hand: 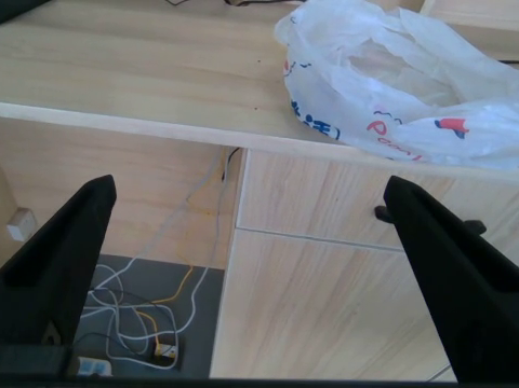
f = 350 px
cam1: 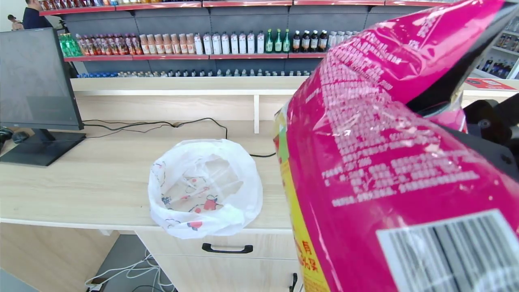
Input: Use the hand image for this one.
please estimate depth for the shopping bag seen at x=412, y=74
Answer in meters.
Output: 0.510m
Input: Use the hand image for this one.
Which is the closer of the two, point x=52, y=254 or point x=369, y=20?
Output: point x=52, y=254
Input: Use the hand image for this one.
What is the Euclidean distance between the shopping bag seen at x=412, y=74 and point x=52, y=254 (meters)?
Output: 0.530m
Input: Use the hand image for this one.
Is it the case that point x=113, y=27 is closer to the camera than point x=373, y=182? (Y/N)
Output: N
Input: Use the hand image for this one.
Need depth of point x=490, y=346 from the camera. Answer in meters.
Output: 0.085m
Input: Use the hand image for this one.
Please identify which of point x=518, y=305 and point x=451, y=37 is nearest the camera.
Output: point x=518, y=305
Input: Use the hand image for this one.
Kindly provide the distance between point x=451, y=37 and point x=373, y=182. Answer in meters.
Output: 0.253m
